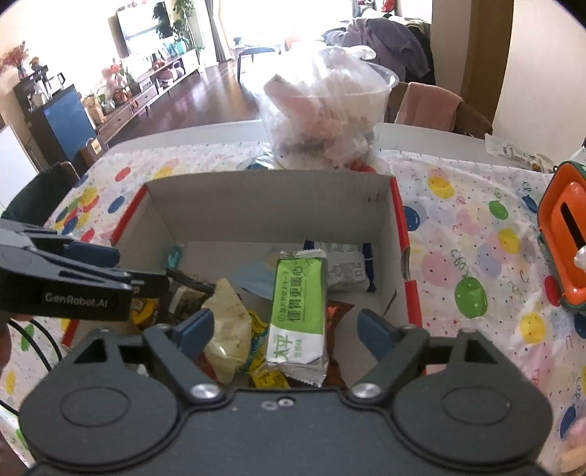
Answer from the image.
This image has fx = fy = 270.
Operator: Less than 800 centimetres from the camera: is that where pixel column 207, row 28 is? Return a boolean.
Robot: true
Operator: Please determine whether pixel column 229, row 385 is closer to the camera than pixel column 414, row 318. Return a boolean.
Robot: false
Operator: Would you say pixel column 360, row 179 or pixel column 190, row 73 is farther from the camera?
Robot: pixel column 190, row 73
